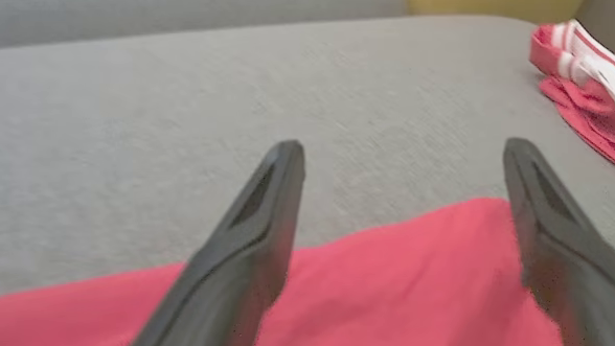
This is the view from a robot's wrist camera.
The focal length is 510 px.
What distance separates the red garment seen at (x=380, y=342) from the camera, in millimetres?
In camera coordinates, the red garment seen at (x=380, y=342) has a depth of 162 mm.
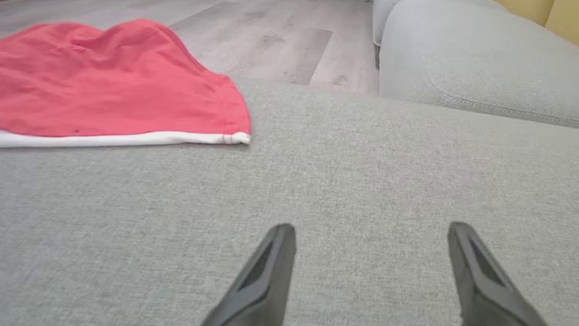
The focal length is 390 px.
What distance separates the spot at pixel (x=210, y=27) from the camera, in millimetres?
In camera coordinates, the spot at pixel (x=210, y=27) has a depth of 2137 mm.
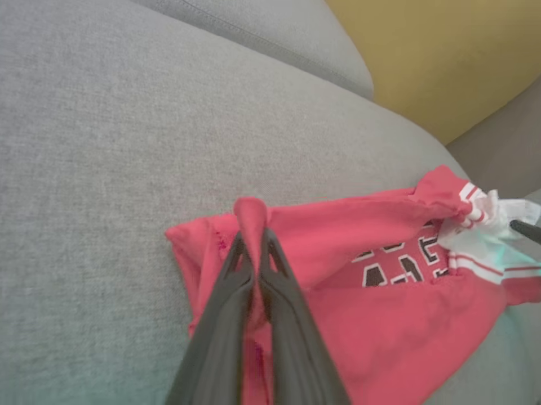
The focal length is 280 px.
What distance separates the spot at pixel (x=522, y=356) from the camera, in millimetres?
In camera coordinates, the spot at pixel (x=522, y=356) has a depth of 297 mm.
